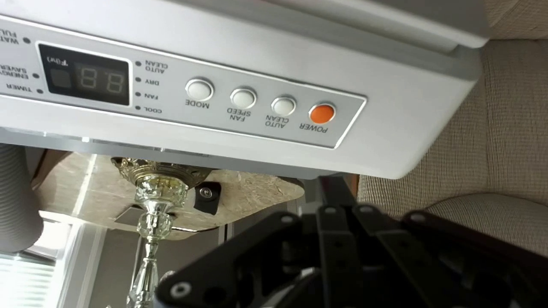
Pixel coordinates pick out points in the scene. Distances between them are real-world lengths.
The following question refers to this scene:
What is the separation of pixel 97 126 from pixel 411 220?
0.180 m

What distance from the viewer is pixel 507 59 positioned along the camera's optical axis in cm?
65.1

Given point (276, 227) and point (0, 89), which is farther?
point (0, 89)

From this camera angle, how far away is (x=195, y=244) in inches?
53.14

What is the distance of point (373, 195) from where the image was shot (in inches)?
23.00

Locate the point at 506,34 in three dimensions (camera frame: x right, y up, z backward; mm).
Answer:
(479, 251, -652)

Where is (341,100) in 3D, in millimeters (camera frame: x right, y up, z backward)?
(41, 34, -196)

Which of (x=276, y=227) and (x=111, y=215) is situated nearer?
(x=276, y=227)

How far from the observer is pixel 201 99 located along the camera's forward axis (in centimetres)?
18.3

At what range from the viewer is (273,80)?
0.587 ft

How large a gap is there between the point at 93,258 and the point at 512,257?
1380 mm

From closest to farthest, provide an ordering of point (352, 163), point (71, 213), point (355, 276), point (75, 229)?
1. point (355, 276)
2. point (352, 163)
3. point (71, 213)
4. point (75, 229)

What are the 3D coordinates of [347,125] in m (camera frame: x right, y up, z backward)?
(0.049, 0.020, -0.213)

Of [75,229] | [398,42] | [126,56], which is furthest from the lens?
[75,229]

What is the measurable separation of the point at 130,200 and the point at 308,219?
89.8 cm

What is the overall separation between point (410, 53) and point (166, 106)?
148 millimetres

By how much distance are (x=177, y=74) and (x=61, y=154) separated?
0.728m

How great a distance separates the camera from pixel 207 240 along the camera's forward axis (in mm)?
1370

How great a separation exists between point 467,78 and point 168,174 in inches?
23.08

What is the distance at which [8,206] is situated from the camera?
0.722 m

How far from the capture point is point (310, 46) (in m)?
0.167

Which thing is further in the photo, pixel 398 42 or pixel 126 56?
pixel 398 42

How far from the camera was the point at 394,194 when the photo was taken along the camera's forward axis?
0.578 meters
